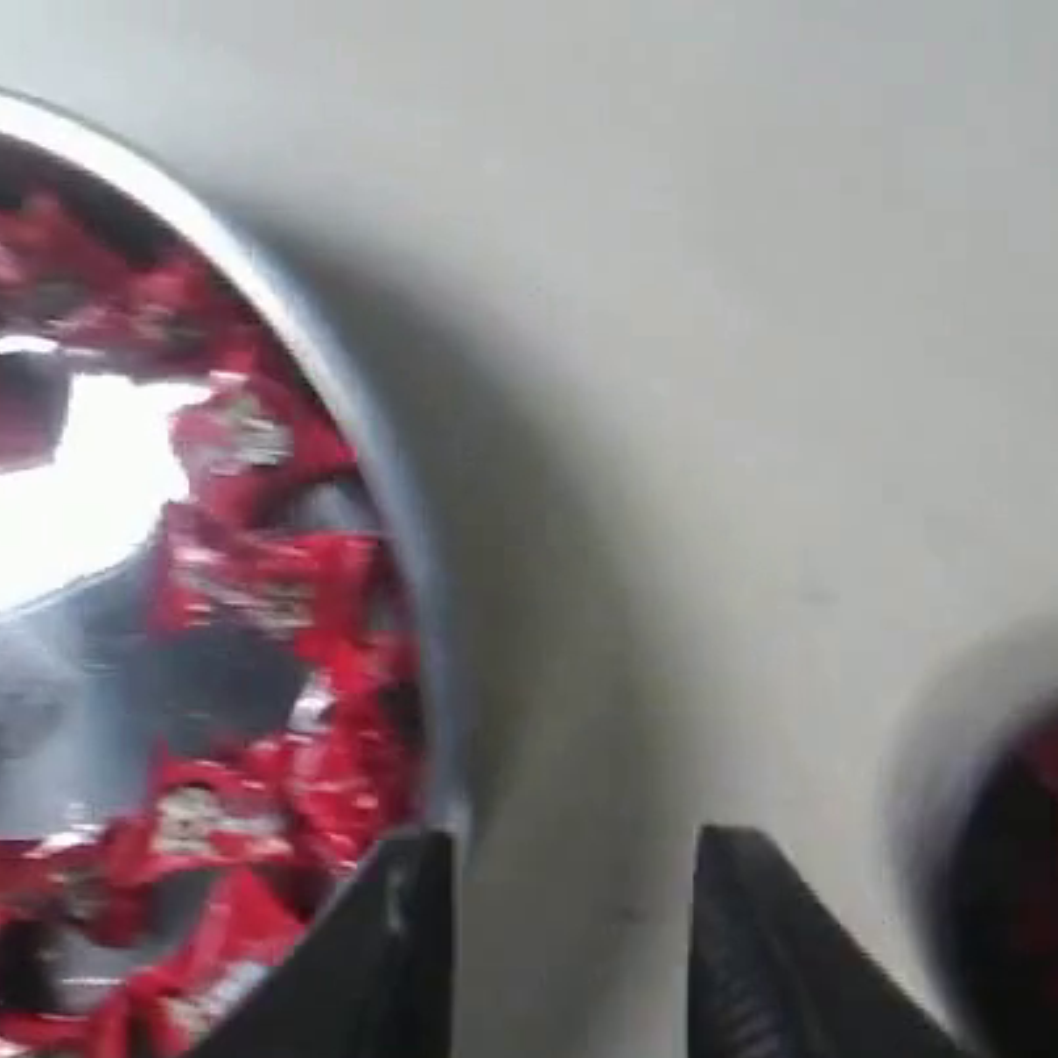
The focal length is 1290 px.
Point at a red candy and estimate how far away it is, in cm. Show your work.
Pixel: (248, 933)
Edge pixels: (147, 1036), (274, 896)
Size in the image = sqrt((274 - 147)**2 + (1036 - 896)**2) = 189 px
Real size ~ 3.8 cm
Depth = focal length * real size / size in the image = 1290 * 3.8 / 189 = 25.9 cm
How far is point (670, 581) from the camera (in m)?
0.248
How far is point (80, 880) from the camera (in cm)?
25.7
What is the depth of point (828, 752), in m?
0.242
